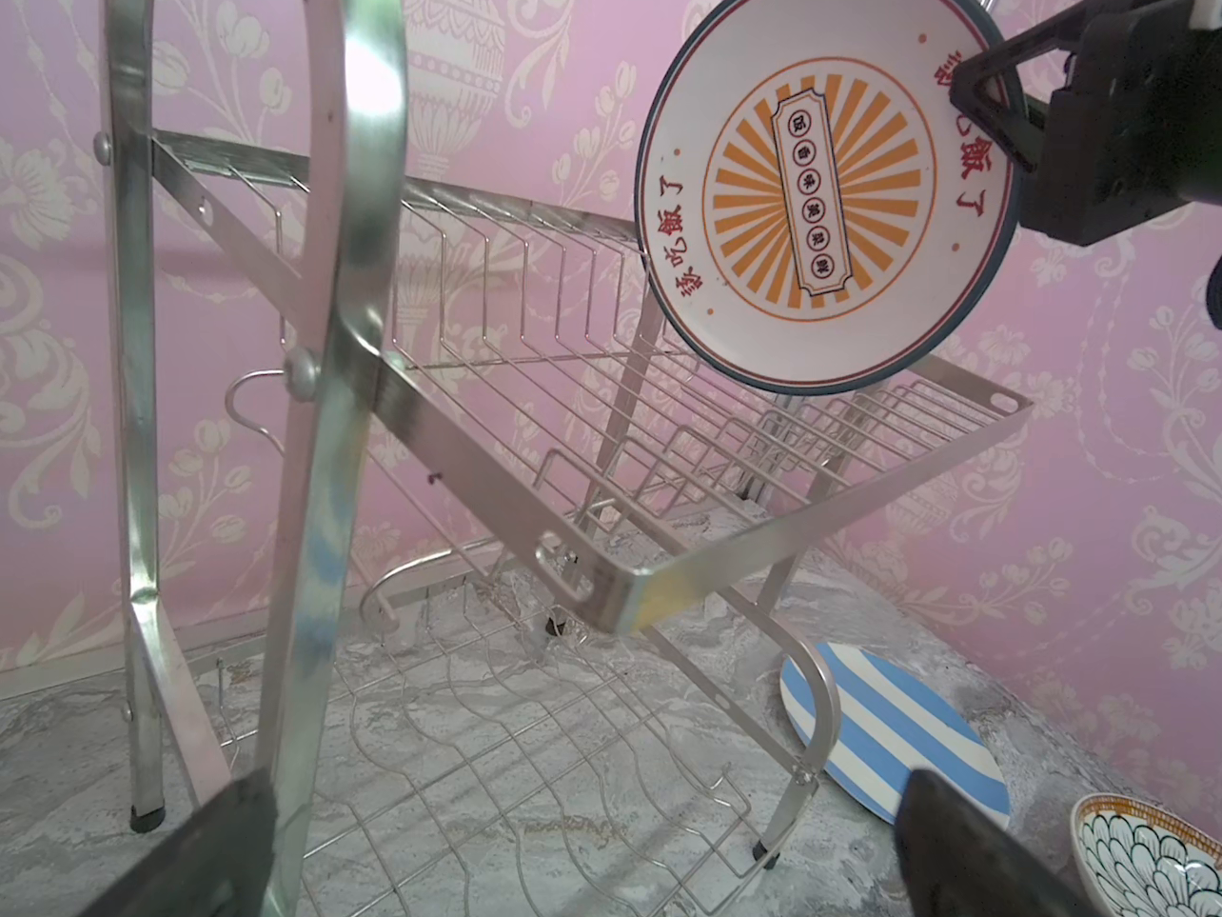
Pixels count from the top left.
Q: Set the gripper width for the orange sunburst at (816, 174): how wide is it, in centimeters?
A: 11.7 centimeters
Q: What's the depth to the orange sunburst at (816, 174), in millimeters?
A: 341 millimeters
